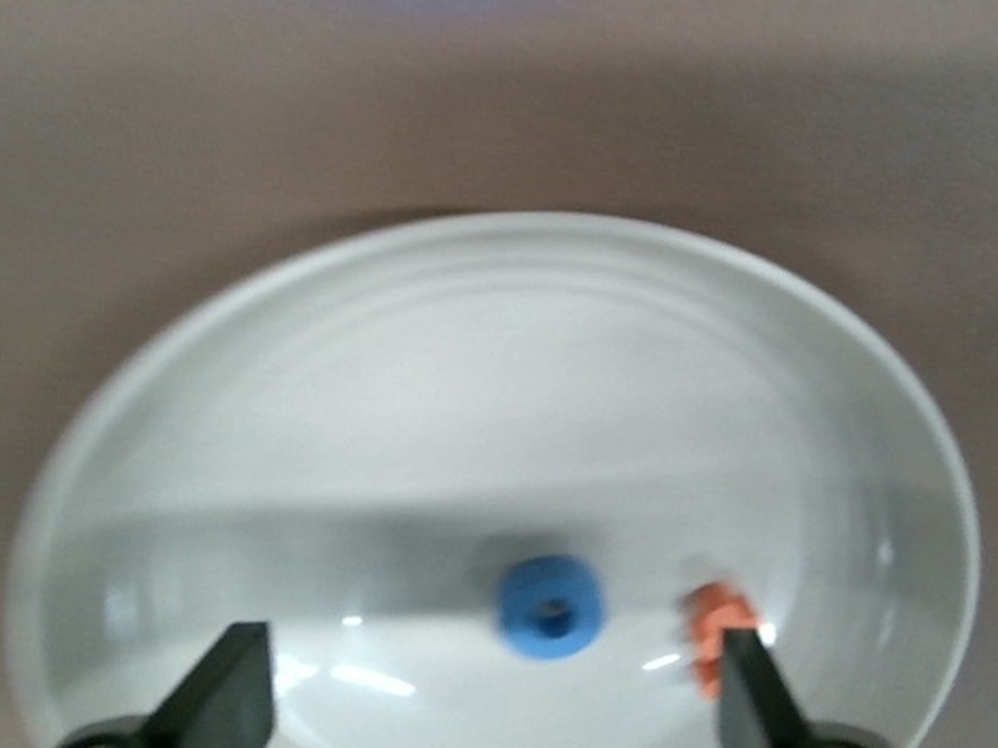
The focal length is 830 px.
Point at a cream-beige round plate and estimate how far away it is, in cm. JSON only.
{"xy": [509, 370], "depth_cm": 17.0}
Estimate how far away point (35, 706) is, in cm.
16.5
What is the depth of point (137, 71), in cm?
14.3
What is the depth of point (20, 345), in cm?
16.0
